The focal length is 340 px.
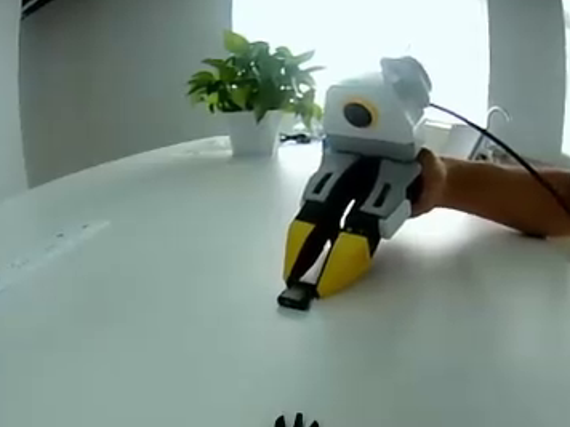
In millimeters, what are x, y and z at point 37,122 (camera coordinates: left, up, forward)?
(2389, 1082, 2649)

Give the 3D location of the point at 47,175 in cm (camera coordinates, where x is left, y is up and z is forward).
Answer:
(232.6, 53.3, 278.2)

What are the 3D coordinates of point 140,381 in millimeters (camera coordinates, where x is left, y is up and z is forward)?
(77, -84, 149)

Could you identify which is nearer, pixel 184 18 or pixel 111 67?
pixel 184 18

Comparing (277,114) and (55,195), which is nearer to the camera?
(55,195)

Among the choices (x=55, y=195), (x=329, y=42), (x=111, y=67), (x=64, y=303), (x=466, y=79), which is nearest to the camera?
(x=64, y=303)

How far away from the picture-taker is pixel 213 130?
2.406m

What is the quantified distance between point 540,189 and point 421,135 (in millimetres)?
198

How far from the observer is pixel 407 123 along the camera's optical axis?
24.8 centimetres

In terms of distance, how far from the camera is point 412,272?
0.272 meters

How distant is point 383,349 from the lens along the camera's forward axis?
178 millimetres

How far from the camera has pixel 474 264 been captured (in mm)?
294

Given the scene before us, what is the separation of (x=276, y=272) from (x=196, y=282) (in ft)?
0.210

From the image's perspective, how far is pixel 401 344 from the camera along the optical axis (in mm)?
182

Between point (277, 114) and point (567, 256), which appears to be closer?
point (567, 256)

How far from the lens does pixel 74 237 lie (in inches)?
14.29

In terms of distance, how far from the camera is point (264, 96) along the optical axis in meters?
0.848

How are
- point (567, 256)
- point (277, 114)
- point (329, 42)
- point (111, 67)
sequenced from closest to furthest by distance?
point (567, 256) → point (277, 114) → point (329, 42) → point (111, 67)

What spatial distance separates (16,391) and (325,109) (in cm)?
29.7

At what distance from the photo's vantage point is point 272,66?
0.857 metres

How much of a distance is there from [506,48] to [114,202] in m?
2.390

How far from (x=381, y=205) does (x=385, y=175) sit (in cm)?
3.3

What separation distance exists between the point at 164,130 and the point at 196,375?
2580mm
